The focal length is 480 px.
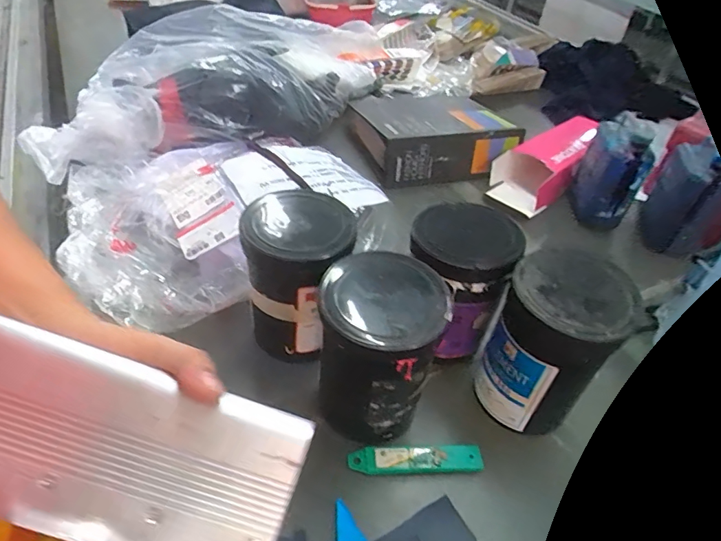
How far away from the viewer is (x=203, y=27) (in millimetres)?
831

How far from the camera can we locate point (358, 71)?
967 millimetres

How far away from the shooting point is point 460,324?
488mm

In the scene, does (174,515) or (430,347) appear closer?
(174,515)

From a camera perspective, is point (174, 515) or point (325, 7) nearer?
point (174, 515)

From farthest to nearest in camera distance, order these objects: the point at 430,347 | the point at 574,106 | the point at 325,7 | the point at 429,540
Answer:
1. the point at 325,7
2. the point at 574,106
3. the point at 429,540
4. the point at 430,347

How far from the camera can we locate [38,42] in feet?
3.66

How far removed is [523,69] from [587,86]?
5.54 inches

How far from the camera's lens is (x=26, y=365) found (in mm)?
254

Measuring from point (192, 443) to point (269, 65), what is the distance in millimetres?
649

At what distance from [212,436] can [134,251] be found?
0.38 m

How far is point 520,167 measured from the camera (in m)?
0.77

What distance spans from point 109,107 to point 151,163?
0.09 meters

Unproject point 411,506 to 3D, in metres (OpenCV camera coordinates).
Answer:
(0.045, 0.208, 0.420)

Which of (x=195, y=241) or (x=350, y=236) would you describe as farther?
(x=195, y=241)

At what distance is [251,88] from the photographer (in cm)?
69.3

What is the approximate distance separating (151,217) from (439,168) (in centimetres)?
44.9

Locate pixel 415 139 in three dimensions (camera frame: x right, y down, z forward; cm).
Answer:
(8.8, -20.7, 75.5)

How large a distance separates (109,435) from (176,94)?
55.2cm

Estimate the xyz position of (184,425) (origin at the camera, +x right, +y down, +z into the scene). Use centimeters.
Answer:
(-9.5, 8.3, 25.8)

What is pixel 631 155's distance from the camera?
63.8 cm

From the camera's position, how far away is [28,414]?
0.25 m

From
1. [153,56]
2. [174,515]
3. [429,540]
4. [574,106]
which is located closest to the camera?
[174,515]
